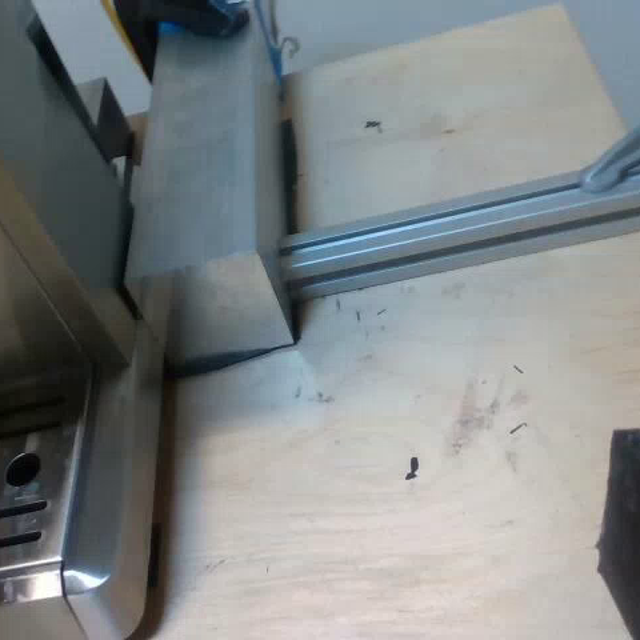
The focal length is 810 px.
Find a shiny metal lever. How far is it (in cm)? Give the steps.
Location: (634, 150)
Endpoints: (622, 139), (639, 166)
Apparent size = sqrt((639 - 622)^2 + (166 - 139)^2) = 32 px
Physical size ≈ 1.9 cm
Distance from the camera = focal length * physical size / apparent size = 810 * 1.9 / 32 = 48.1 cm
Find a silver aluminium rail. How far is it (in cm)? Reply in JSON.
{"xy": [463, 234], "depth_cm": 47.0}
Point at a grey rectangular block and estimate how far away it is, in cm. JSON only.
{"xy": [210, 174], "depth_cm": 48.4}
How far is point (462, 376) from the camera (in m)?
0.435
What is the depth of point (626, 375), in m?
0.409
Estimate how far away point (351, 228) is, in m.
0.491
